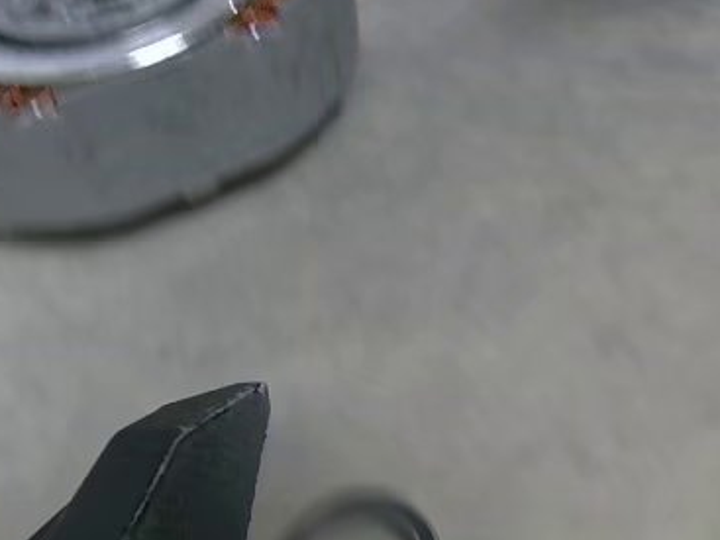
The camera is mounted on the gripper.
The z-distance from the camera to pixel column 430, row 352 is 4.4 in.
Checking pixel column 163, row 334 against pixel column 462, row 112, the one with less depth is pixel column 163, row 334.
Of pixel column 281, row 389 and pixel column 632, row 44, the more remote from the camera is pixel column 632, row 44.
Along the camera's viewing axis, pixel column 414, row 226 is 5.2 in out.
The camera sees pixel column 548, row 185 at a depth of 5.3 in.
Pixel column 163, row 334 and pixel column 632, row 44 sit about 4.3 in from each other.
